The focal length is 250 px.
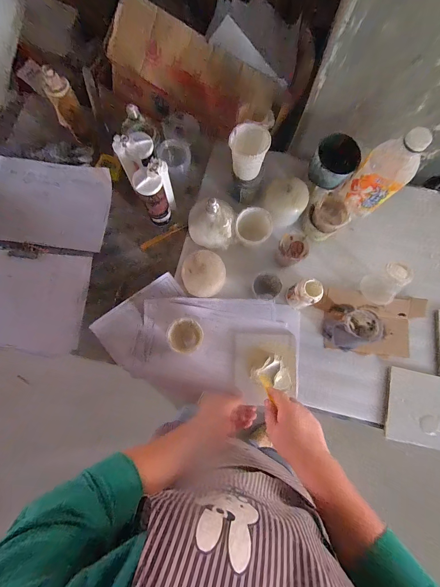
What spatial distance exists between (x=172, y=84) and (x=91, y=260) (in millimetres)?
495

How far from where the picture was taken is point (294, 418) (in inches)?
16.43

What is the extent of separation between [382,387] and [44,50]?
5.128ft

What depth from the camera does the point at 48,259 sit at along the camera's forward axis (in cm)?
58.1

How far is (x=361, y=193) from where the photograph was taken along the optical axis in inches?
21.63

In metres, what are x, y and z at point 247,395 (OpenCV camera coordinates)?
(0.059, 0.218, 0.543)

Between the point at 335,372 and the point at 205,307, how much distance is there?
12.92 inches

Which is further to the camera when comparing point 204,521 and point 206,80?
point 206,80

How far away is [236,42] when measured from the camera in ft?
1.89

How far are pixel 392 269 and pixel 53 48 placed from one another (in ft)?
4.64

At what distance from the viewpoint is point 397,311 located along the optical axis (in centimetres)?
59.1

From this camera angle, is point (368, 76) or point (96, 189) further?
point (96, 189)

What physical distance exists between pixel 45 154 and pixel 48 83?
6.79 inches

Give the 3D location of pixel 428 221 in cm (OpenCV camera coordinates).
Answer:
(52.2, -18.0, 63.3)

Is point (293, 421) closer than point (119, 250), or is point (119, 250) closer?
point (293, 421)

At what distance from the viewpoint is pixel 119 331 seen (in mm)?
554

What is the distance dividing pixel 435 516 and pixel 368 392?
1380mm

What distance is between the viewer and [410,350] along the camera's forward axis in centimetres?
58.0

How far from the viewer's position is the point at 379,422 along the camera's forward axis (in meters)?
0.54

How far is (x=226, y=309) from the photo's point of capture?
1.896ft

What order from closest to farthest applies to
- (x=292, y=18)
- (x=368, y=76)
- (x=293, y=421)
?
(x=293, y=421) → (x=368, y=76) → (x=292, y=18)

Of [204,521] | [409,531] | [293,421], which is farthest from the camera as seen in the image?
[409,531]

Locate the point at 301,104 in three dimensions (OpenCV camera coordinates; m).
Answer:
(0.197, -0.458, 0.613)
